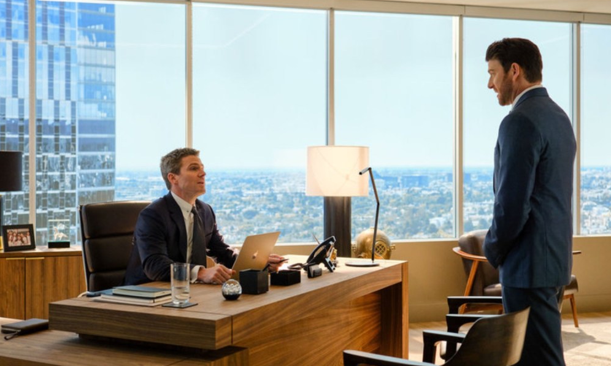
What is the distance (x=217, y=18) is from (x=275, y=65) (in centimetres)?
63

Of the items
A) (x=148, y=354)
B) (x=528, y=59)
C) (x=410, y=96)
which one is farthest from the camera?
(x=410, y=96)

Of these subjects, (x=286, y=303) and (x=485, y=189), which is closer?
(x=286, y=303)

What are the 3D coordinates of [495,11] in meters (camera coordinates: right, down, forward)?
(1.76, -1.59, 6.22)

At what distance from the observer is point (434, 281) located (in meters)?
6.03

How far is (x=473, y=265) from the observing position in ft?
17.1

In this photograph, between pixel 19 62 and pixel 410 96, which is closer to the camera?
pixel 19 62

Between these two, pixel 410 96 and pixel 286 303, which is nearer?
pixel 286 303

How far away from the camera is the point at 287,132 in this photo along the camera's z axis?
5.82 meters

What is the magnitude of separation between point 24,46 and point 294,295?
3701mm

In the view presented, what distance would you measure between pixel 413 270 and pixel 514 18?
2547 millimetres

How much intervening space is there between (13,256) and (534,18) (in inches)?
197

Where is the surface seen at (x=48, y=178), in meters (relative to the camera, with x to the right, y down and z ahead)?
(-2.06, -0.03, 5.25)

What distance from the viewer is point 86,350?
2.29 metres

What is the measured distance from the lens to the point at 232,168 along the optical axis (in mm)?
5699

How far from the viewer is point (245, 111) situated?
225 inches

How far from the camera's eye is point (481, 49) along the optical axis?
626cm

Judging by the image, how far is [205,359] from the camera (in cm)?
219

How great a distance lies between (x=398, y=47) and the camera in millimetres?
6096

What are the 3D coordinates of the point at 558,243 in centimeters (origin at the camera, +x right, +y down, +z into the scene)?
(100, 24, 265)

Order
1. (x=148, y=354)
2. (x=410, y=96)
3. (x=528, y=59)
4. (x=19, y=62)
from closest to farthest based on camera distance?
1. (x=148, y=354)
2. (x=528, y=59)
3. (x=19, y=62)
4. (x=410, y=96)

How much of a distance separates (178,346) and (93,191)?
333 cm

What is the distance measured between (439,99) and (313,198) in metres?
1.51
